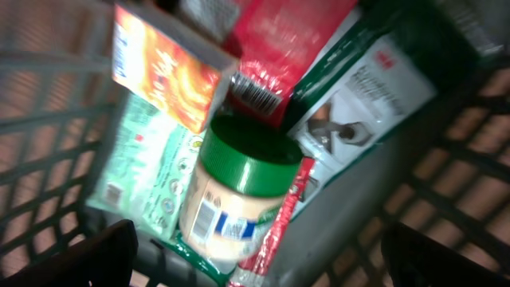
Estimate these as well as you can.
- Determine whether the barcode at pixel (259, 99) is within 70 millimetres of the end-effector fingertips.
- No
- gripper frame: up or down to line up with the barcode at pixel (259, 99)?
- Up
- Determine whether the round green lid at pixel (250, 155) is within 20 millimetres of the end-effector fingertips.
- No
